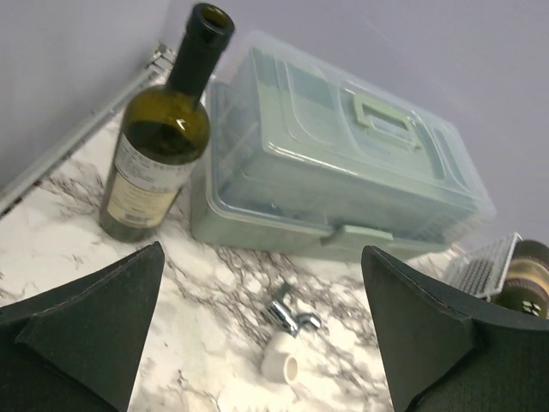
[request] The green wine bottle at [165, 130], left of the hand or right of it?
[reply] It's left for the green wine bottle at [165, 130].
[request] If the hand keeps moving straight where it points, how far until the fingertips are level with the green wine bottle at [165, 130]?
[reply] Something like 14.1 cm.
